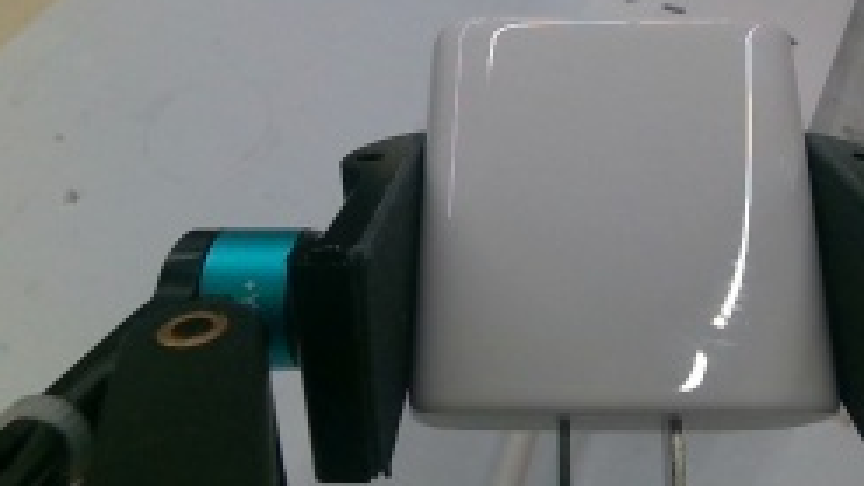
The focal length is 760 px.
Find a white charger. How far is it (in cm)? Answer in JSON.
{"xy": [620, 302], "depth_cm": 9.3}
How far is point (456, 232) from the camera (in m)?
0.097
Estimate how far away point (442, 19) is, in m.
0.311
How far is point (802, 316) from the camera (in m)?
0.092
